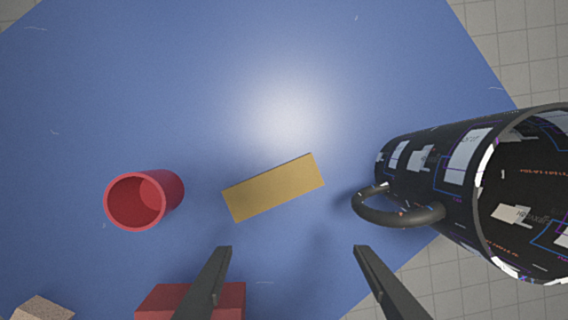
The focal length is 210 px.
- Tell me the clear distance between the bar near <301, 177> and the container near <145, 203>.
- 37 millimeters
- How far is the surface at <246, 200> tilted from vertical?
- 90 degrees
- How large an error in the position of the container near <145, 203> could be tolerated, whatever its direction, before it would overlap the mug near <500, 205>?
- 147 millimeters
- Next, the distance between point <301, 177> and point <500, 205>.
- 161 millimeters
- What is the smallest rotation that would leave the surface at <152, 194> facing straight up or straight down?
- 0 degrees
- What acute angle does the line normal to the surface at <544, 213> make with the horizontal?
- 4 degrees
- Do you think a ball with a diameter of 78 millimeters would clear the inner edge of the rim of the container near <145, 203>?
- nope
